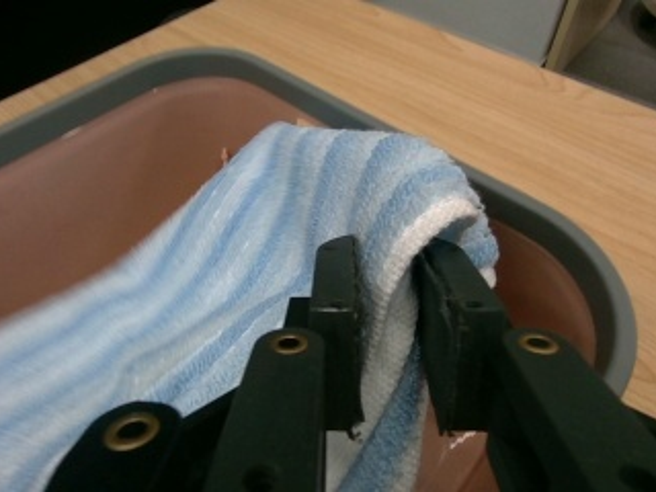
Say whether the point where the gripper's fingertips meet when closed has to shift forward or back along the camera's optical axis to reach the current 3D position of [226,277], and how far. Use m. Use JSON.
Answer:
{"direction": "forward", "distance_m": 0.054}

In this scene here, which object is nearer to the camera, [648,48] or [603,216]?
[603,216]

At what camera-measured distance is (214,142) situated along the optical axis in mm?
210

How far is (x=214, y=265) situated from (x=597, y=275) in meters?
0.12

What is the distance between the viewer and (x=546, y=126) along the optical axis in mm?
278

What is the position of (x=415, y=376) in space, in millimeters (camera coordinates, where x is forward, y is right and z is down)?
(90, 18, 27)

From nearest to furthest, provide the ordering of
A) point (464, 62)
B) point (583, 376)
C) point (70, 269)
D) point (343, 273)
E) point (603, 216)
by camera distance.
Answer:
point (583, 376), point (343, 273), point (70, 269), point (603, 216), point (464, 62)

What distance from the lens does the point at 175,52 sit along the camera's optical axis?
0.18 metres

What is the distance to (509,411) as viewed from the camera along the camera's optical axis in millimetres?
64

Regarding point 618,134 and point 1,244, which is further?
point 618,134

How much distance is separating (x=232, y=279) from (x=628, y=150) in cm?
24.9

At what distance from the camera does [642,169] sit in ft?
0.83

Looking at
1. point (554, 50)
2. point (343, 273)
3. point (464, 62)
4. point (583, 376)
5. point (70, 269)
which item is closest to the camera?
point (583, 376)

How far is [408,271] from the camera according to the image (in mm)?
93

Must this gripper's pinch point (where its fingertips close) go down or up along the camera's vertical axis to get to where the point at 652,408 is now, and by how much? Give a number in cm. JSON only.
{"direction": "down", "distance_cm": 5.9}

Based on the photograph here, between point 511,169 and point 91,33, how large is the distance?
1307 millimetres

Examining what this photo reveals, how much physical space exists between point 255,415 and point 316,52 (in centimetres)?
33.3

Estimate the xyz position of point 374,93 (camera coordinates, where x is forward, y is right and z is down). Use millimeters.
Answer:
(306, 32, -105)

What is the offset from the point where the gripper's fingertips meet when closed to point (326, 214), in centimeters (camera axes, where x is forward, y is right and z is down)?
(1.3, -1.4, -1.5)

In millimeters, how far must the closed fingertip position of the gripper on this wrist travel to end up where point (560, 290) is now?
52

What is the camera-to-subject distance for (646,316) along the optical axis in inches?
7.70

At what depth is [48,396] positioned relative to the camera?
0.16 meters

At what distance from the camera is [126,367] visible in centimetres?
16.7

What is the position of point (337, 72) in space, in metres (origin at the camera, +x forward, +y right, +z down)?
(0.322, 0.007, -0.126)

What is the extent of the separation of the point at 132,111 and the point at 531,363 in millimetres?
176

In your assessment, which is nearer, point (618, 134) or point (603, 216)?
point (603, 216)

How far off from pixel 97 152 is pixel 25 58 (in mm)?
1233
